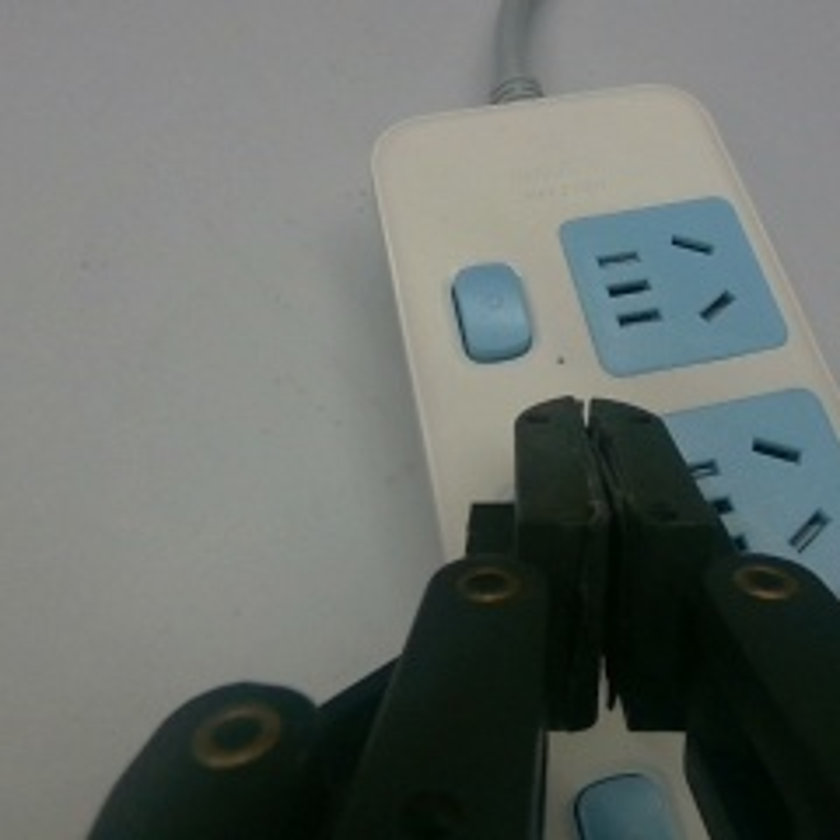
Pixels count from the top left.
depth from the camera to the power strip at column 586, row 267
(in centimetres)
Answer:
about 13.7 cm
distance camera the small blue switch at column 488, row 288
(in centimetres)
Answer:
about 13.2 cm
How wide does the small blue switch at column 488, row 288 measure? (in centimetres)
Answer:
about 1.1 cm
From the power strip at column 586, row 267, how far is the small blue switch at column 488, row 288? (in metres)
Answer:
about 0.019 m
